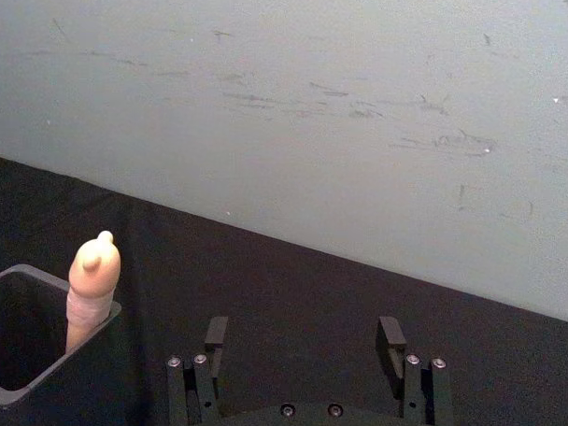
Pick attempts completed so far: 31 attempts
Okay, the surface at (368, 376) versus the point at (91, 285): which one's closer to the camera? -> the point at (91, 285)
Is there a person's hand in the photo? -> No, there isn't.
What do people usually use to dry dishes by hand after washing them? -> A tea towel
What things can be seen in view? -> A black gripper, a dark open bin, a peach-coloured rounded object, black cloth and a grey wall.
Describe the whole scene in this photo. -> A black robot gripper with two open fingers is held over a surface covered in black cloth, in front of a scuffed grey wall. On the left is a dark open bin with a peach-coloured, rounded object on a stick-like lower part leaning inside it.
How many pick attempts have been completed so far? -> 31 attempts
